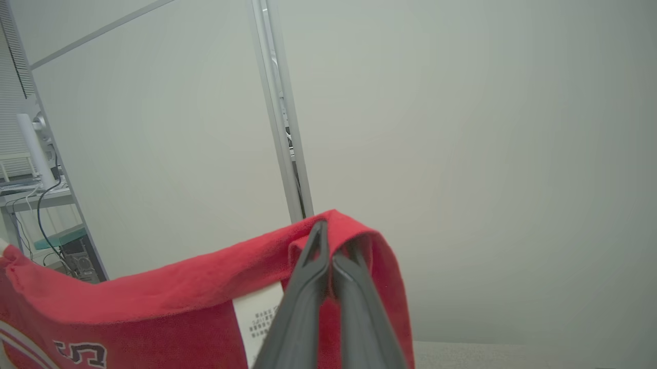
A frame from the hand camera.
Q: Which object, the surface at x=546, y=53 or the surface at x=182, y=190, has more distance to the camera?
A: the surface at x=182, y=190
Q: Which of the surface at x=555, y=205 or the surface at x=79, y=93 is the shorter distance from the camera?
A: the surface at x=555, y=205
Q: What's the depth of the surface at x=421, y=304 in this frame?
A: 0.742 m
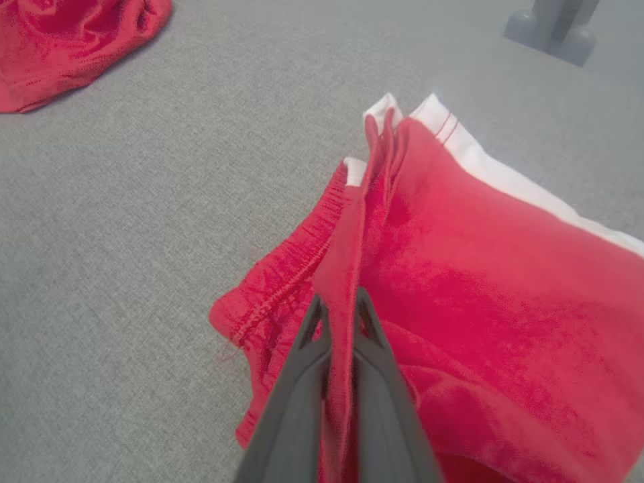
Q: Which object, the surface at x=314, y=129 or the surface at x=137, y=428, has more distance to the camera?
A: the surface at x=314, y=129
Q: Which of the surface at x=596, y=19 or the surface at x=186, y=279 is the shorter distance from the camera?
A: the surface at x=186, y=279
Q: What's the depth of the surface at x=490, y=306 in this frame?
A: 0.135 m
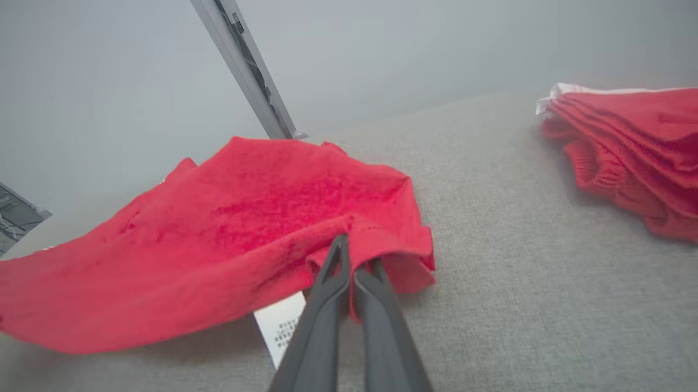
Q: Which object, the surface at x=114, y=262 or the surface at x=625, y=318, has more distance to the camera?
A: the surface at x=114, y=262
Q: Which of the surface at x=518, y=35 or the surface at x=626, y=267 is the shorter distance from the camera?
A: the surface at x=626, y=267
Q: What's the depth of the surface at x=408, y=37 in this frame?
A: 0.513 m
